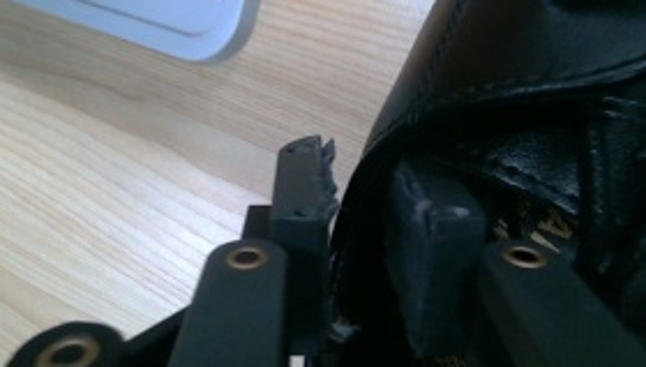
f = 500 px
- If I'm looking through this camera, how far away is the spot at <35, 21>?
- 0.236 m
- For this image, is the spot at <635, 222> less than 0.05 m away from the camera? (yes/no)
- no
